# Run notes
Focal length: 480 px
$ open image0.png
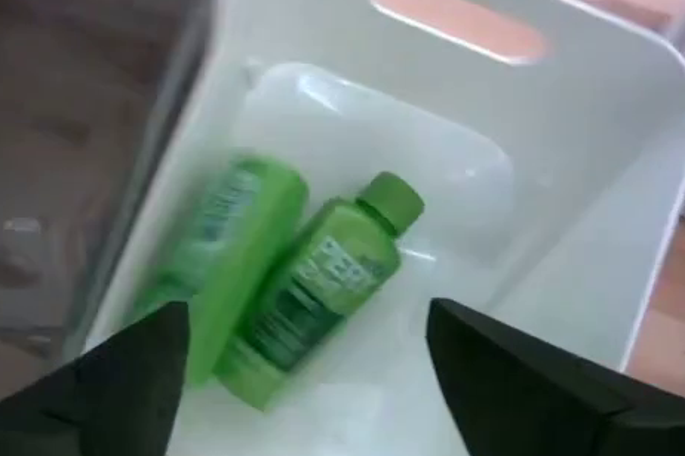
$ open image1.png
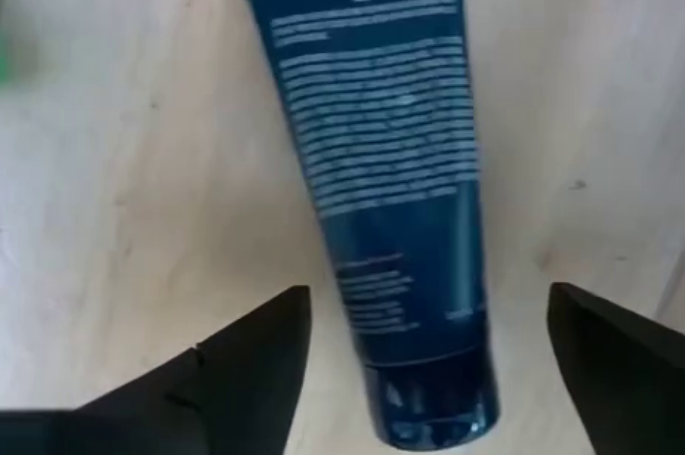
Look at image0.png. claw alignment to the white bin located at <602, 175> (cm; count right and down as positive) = (9.9, -2.2)
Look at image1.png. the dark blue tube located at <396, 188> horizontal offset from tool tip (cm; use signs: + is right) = -1.0
